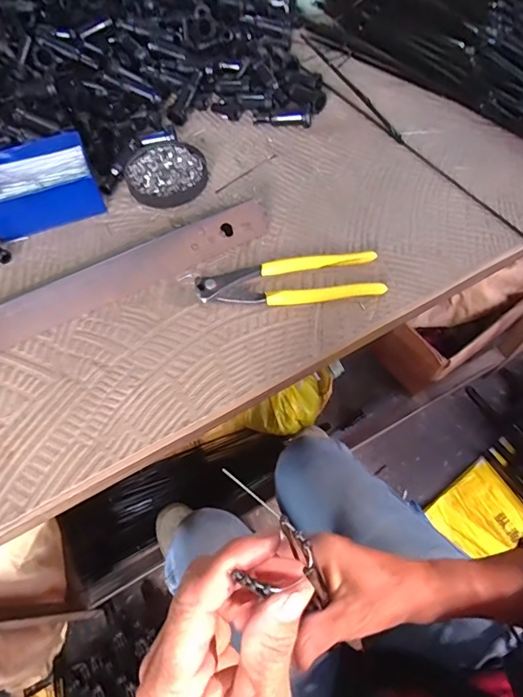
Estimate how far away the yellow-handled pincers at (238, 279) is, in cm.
40.9
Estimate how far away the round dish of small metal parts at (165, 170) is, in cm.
48.4
